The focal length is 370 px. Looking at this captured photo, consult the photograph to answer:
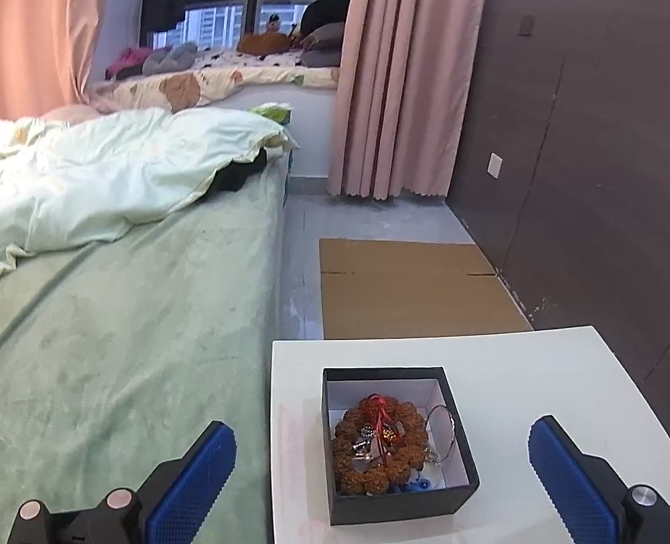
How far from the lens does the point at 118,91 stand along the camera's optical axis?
147.6 cm

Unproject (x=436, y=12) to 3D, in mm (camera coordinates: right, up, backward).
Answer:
(392, 1163, -1297)

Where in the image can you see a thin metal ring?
(443,431)

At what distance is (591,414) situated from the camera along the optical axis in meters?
0.322

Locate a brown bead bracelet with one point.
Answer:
(376, 446)

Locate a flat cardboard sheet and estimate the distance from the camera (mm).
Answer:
(413, 287), 1280 mm

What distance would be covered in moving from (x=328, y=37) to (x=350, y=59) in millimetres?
248

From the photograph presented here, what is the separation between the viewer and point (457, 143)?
1.699 meters

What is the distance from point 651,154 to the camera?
60.6 centimetres

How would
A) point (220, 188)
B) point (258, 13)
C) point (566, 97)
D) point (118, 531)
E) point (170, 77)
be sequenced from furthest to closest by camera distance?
point (258, 13) > point (170, 77) > point (566, 97) > point (220, 188) > point (118, 531)

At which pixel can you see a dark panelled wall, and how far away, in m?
[653,173], 0.608 m

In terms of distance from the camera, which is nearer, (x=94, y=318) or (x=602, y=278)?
(x=94, y=318)

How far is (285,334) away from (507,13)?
1.555 m

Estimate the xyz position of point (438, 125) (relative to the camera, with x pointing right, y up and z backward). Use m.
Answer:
(0.466, 0.704, -1.608)

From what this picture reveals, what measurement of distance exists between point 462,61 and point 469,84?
126 millimetres

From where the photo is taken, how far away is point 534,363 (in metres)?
0.390

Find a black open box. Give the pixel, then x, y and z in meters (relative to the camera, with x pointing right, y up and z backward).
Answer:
(401, 503), at (0.042, -0.160, -0.217)

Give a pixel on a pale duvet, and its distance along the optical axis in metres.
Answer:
[82, 185], 0.576 metres

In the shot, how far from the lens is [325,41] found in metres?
1.531

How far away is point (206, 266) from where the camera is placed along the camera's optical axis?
530 mm

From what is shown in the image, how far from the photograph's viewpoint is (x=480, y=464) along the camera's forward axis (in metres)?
0.284

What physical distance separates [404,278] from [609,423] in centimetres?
102.2

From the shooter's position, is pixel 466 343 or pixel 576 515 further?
pixel 466 343
